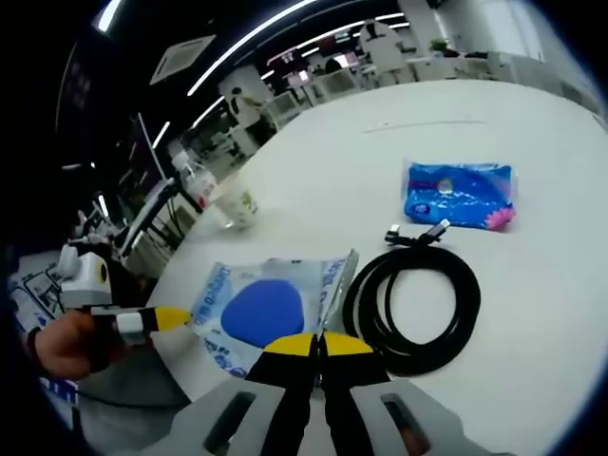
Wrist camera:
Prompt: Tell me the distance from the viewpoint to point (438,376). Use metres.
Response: Roughly 0.096 m.

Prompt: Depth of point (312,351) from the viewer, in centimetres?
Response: The depth is 8.6 cm.

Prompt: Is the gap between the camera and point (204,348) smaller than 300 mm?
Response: Yes

